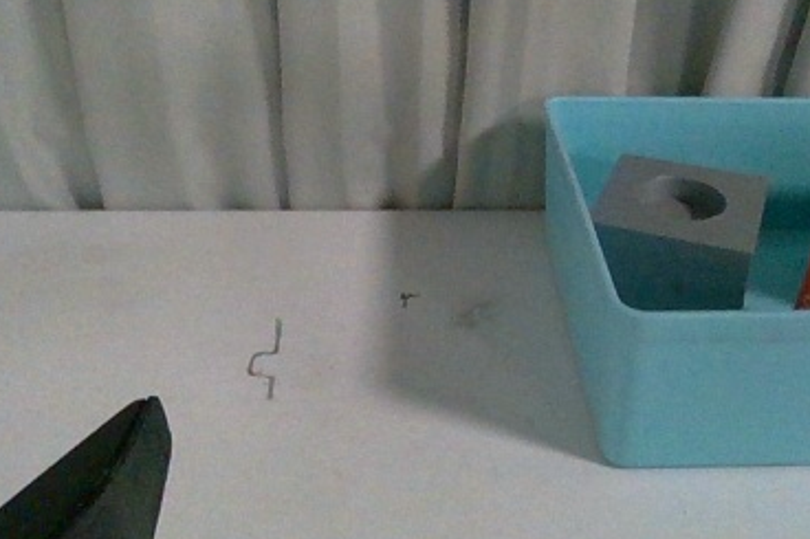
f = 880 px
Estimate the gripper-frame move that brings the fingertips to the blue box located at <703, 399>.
right 0.119 m, then down 0.202 m, then forward 0.231 m
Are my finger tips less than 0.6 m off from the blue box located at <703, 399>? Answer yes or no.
yes
